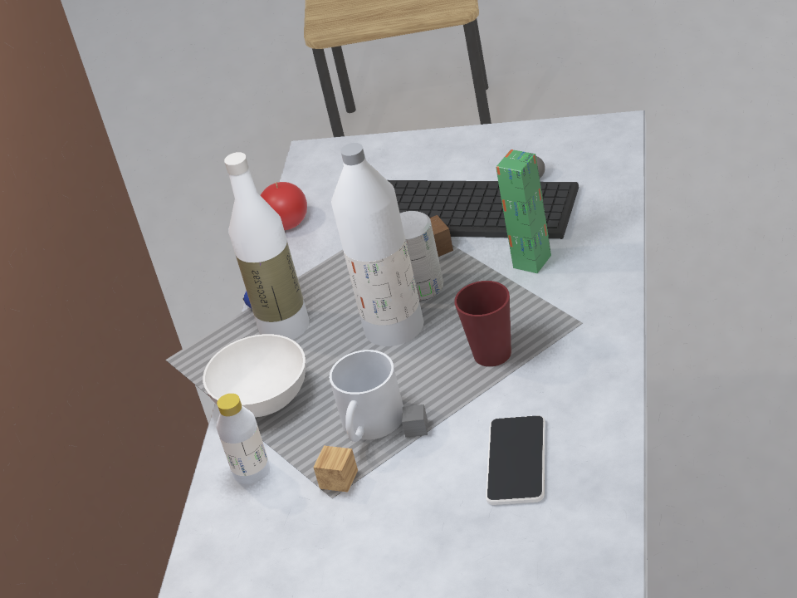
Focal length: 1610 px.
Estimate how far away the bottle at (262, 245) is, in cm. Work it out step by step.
True size ≈ 7.4 cm
Edge pixels: (235, 254), (286, 239)
Size in the image = √((286 − 235)² + (254 − 239)²) = 53 px
Depth = focal length × true size / size in the image = 1610 × 7.4 / 53 = 224.8 cm
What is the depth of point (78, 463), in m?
2.611
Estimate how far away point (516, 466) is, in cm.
206.4
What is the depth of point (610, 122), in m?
2.645
